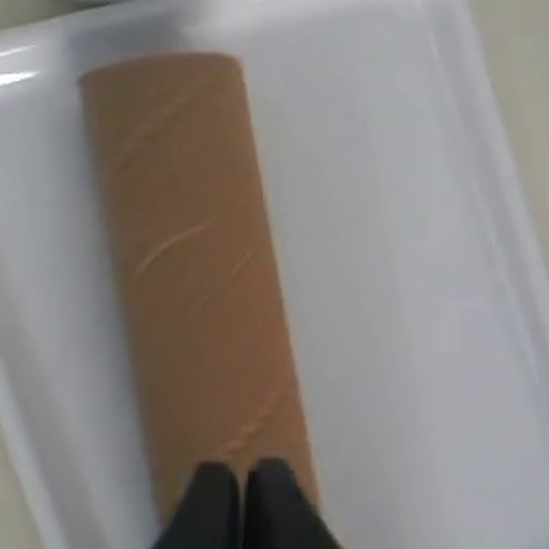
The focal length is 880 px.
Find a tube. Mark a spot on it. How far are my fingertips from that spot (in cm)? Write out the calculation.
Where the fingertips would meet: pixel (247, 525), depth ≈ 12.0 cm
Tube: pixel (189, 292), depth ≈ 25.5 cm
Forward = object depth − fingertip depth = 25.5 − 12.0 = 13.5 cm
Right of the fingertips ≈ -1.7 cm
Down from the fingertips ≈ -3.1 cm
Total distance = √(forward² + right² + down²) = √(13.5² + (-1.7)² + (-3.1)²) = 14.0 cm
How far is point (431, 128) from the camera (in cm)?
31.7
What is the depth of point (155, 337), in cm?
26.2
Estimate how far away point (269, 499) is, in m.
0.10
